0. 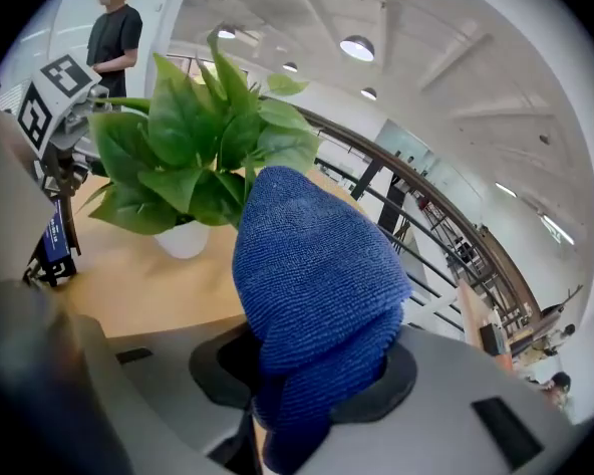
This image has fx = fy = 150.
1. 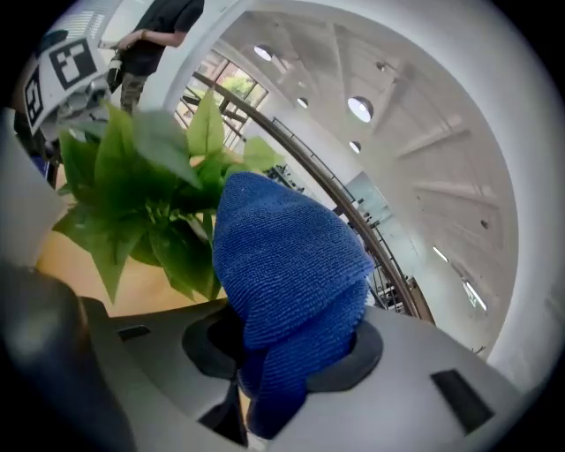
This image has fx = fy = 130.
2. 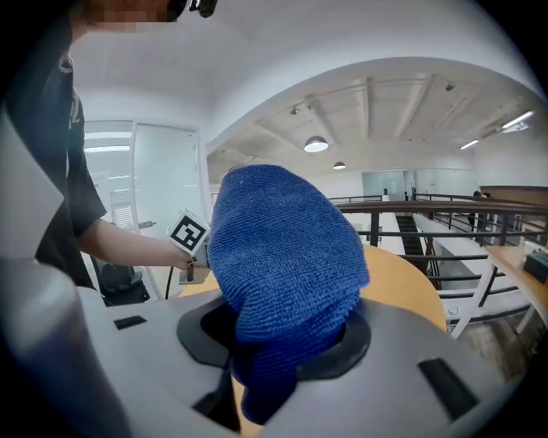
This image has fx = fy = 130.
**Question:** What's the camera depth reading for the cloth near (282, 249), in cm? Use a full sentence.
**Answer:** As far as I can tell, the cloth near (282, 249) is 6.7 centimetres from the camera.

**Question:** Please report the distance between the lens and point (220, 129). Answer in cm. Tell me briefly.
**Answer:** Point (220, 129) appears at a camera distance of 157.5 centimetres.

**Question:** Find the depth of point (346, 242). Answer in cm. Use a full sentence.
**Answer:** In this image, the depth of point (346, 242) is roughly 6.9 centimetres.

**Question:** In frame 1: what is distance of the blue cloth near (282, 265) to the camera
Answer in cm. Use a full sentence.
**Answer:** From where the picture was taken, the blue cloth near (282, 265) is about 6.6 centimetres away.

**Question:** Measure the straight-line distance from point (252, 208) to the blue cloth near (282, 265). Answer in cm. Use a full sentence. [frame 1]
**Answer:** Taking depth into account, point (252, 208) and the blue cloth near (282, 265) are 4.1 centimetres apart.

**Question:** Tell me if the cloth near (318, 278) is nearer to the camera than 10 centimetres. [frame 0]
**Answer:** Yes

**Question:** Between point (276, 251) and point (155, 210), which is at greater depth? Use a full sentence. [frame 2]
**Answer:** Of point (276, 251) and point (155, 210), the one sitting further away is point (155, 210).

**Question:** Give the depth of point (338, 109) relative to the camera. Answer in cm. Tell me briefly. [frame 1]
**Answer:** The photo places point (338, 109) at a depth of 348.5 centimetres.

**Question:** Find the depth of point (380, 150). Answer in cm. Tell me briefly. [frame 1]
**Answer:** The depth of point (380, 150) is 349.1 centimetres.

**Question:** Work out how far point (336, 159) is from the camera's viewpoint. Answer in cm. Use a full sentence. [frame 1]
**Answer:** The estimated depth of point (336, 159) from the camera is 442.5 centimetres.

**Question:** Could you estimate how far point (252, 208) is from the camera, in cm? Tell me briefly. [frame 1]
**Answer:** Point (252, 208) sits 8.4 centimetres from the camera.

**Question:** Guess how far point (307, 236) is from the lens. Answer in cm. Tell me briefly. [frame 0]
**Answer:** The range from the camera to point (307, 236) is 7.7 centimetres.

